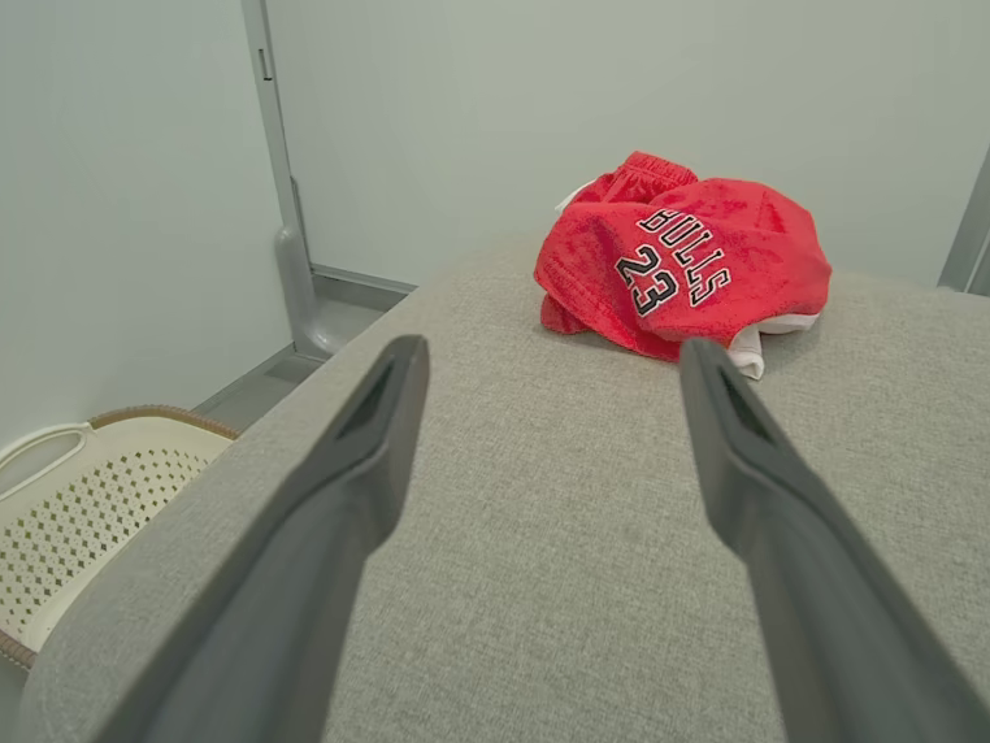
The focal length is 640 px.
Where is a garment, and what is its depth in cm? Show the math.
Pixel: (685, 260)
Endpoints: (550, 229), (826, 302)
Size in pixels = sqrt((826 - 550)^2 + (302 - 229)^2) = 285 px
Physical size: about 16.9 cm
Depth = focal length * physical size / size in pixels = 640 * 16.9 / 285 = 38.0 cm
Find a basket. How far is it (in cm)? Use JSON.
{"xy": [65, 515], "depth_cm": 63.4}
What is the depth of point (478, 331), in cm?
41.8
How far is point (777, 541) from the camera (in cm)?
7.3
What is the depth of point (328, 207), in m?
1.075
